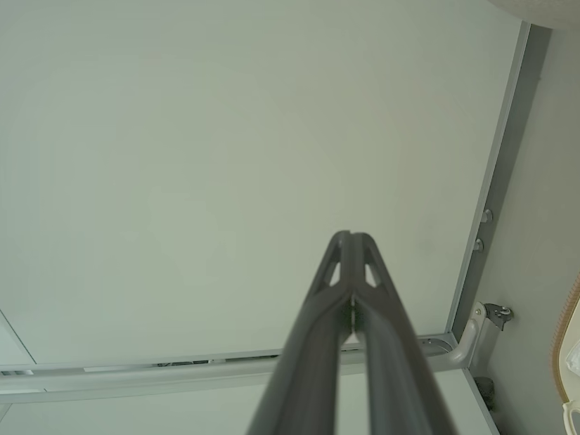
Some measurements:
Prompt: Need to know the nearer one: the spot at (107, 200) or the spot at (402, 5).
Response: the spot at (402, 5)

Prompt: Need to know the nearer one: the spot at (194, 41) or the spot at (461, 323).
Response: the spot at (194, 41)

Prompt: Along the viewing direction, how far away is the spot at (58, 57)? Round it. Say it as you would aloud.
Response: twenty-five inches

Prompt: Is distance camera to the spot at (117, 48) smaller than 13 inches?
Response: no

